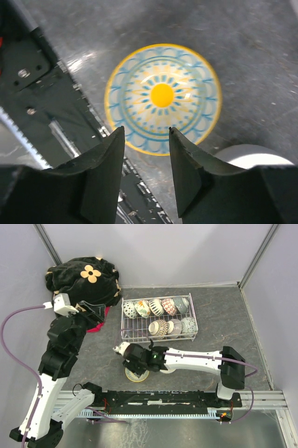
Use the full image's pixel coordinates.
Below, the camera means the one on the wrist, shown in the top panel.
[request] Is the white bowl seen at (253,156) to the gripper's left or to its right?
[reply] right
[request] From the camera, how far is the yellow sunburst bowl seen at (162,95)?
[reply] 23.4 centimeters
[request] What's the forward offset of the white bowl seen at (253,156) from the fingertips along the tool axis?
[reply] 0.5 centimeters
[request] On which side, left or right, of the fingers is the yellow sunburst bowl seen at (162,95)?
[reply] right
